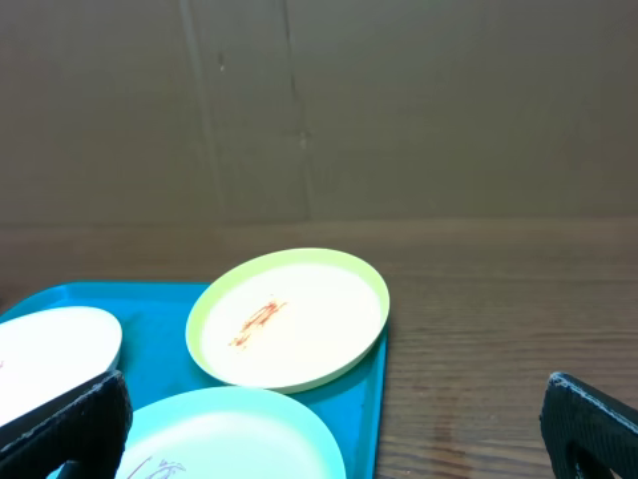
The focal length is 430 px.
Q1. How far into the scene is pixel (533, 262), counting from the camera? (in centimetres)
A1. 47.0 cm

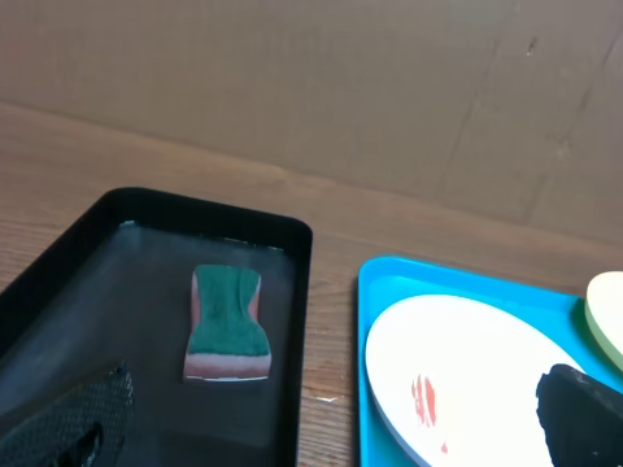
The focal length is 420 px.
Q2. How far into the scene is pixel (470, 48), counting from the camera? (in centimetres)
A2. 51.6 cm

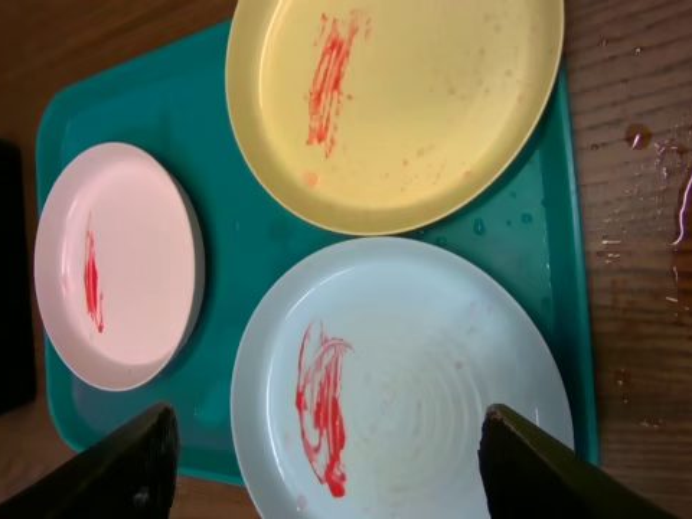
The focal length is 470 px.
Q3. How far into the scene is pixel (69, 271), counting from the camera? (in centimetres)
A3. 38.6 cm

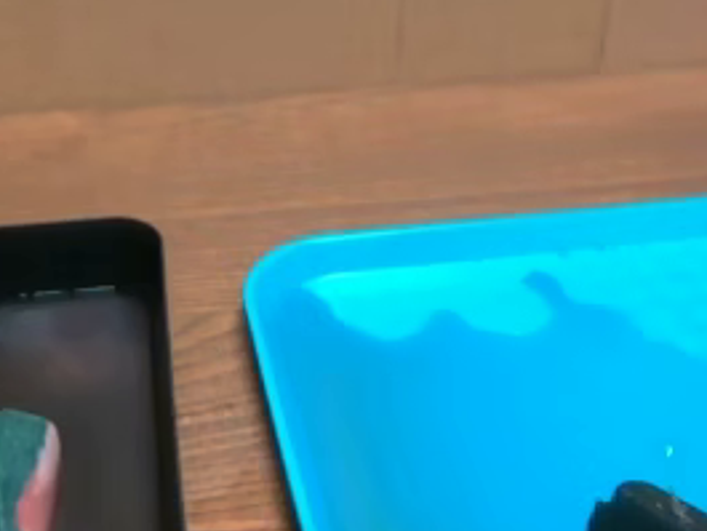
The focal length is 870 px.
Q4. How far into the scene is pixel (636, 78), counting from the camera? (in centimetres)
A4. 65.5 cm

